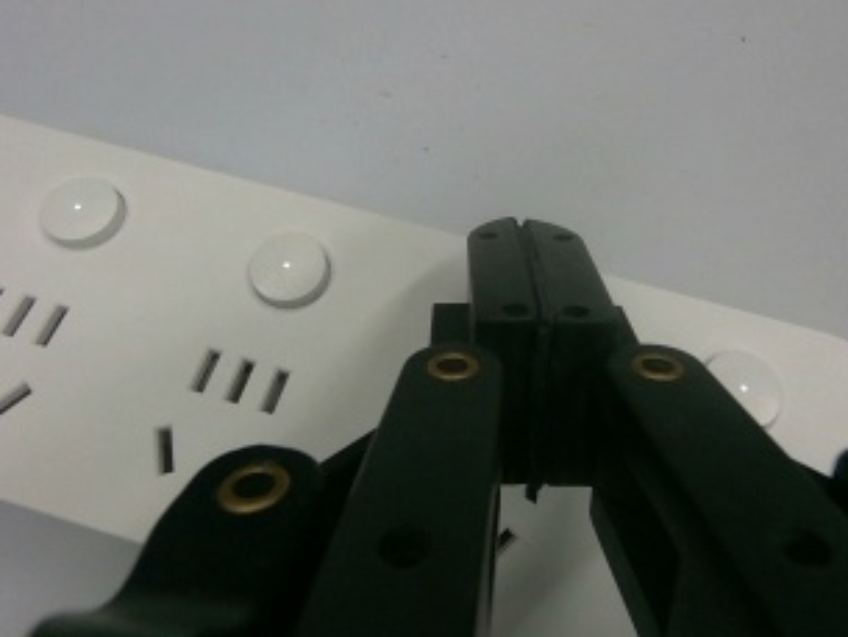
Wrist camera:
<question>With the sockets as reference, answer right or left: where is the round buttons in the image?</question>
<answer>Right</answer>
<question>width of one of the round buttons less than 0.04 m? Yes or no?</question>
<answer>Yes</answer>
